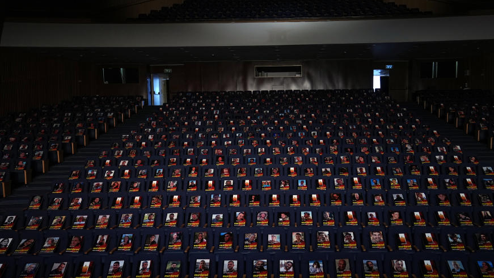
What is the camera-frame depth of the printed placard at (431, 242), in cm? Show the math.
Edges: (431, 232), (431, 250)
Physical size parallel to the image plane ≈ 19.8 cm
Size in the image = 250 − 232 = 18 px
Focal length ≈ 410 px
Depth = focal length × physical size ÷ size in the image = 410 × 19.8 ÷ 18 = 451.0 cm
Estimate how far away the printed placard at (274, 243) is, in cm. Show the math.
Edges: (274, 234), (274, 250)
Physical size parallel to the image plane ≈ 18.0 cm
Size in the image = 250 − 234 = 16 px
Depth = focal length × physical size ÷ size in the image = 410 × 18.0 ÷ 16 = 461.2 cm
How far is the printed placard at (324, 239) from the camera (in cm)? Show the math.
Edges: (323, 231), (323, 248)
Physical size parallel to the image plane ≈ 19.9 cm
Size in the image = 248 − 231 = 17 px
Depth = focal length × physical size ÷ size in the image = 410 × 19.9 ÷ 17 = 479.9 cm
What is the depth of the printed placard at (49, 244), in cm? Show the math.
Edges: (40, 252), (59, 237)
Physical size parallel to the image plane ≈ 27.4 cm
Size in the image = √((59 − 40)² + (252 − 237)²) = 24 px
Depth = focal length × physical size ÷ size in the image = 410 × 27.4 ÷ 24 = 468.1 cm
